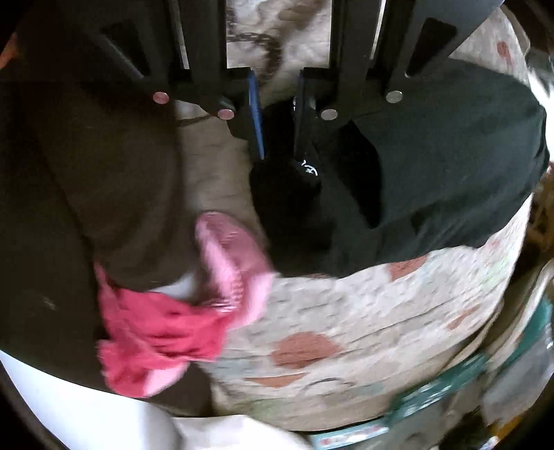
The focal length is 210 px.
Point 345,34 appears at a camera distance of 4 centimetres.
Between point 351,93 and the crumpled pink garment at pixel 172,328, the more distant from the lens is the crumpled pink garment at pixel 172,328.
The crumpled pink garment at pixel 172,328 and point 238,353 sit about 14 centimetres from each other.
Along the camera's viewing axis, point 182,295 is 16 centimetres out.
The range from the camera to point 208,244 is 16 centimetres.
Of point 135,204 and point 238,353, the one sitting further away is point 238,353.
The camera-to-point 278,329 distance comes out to 22 centimetres.
